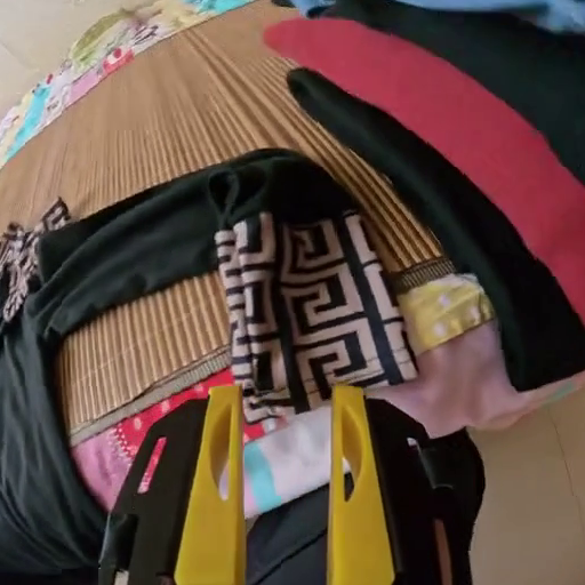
Q: Is pixel (251,237) more in the foreground than pixel (282,117)? (Y/N)
A: Y
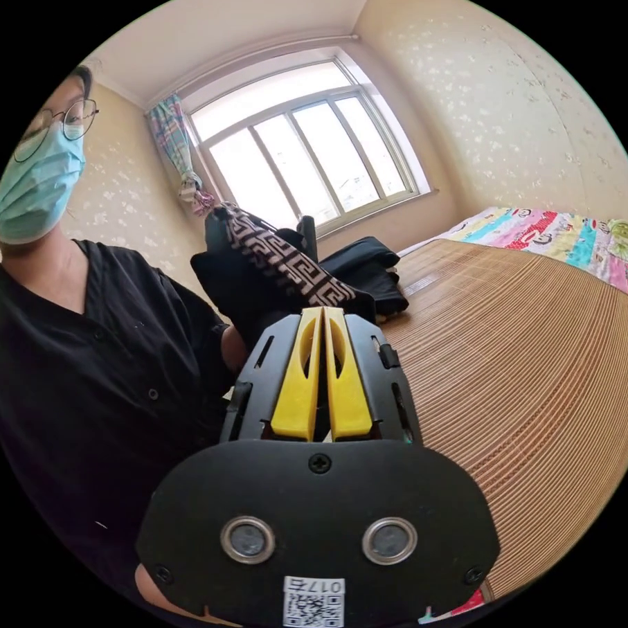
Q: Is pixel (457,436) more in the foreground than pixel (414,194)? (Y/N)
A: Y
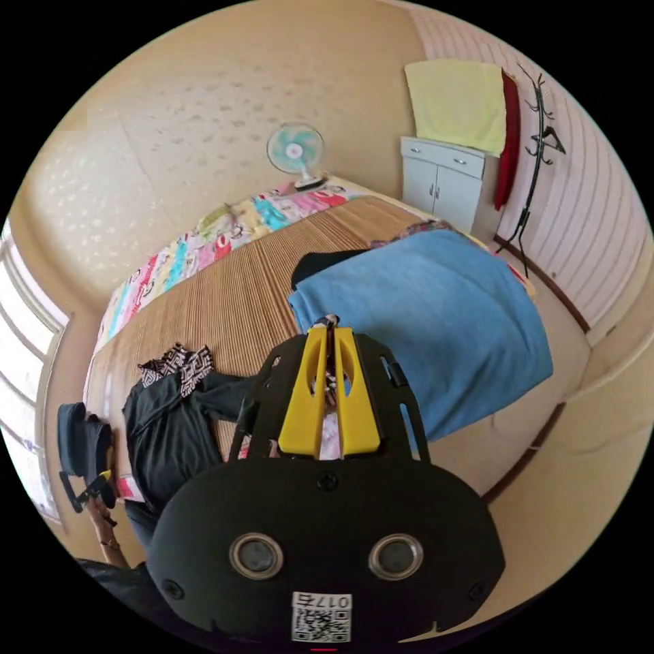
Q: Is pixel (231,388) more in the foreground than pixel (239,247)? (Y/N)
A: Y
